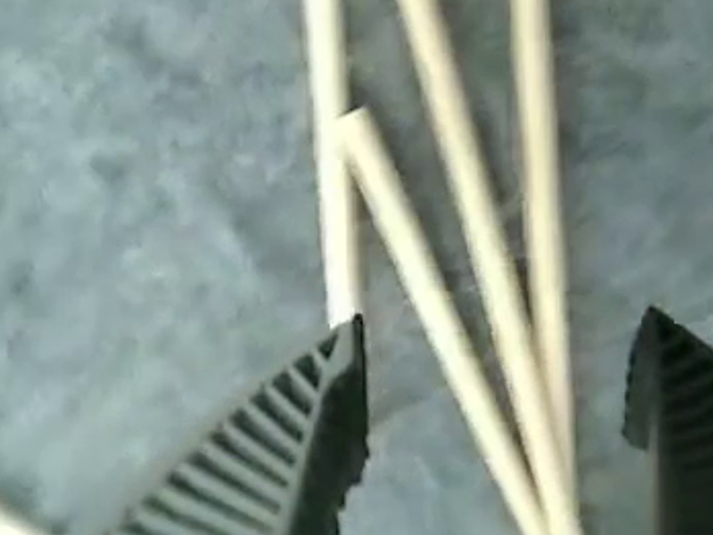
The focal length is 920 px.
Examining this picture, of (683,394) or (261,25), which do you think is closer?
(683,394)

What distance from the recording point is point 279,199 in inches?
7.16

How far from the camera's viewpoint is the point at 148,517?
9.4cm

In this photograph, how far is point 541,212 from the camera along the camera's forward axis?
0.575 ft

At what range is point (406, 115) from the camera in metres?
0.176

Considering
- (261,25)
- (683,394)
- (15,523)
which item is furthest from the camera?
(15,523)

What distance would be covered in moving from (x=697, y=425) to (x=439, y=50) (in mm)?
93

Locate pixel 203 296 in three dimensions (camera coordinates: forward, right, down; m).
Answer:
(0.187, -0.030, 0.005)

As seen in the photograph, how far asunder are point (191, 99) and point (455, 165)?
52 millimetres

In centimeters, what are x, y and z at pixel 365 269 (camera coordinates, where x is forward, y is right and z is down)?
(18.3, 0.2, 0.0)

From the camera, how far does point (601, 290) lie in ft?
0.590

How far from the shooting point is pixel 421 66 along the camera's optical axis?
0.572ft

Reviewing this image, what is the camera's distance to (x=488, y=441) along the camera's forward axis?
7.28 inches

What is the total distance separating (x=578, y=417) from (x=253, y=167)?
0.081 meters

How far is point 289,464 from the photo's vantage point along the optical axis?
3.94 inches

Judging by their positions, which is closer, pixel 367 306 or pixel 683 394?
pixel 683 394

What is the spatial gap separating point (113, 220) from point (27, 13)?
0.042 meters

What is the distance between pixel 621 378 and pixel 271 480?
10.5 cm

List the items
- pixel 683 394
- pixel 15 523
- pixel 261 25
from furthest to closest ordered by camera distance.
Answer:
1. pixel 15 523
2. pixel 261 25
3. pixel 683 394

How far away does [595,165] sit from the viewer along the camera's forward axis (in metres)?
0.175

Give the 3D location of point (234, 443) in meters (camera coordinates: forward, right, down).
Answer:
(0.103, -0.013, 0.019)

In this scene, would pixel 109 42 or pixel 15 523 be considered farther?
pixel 15 523
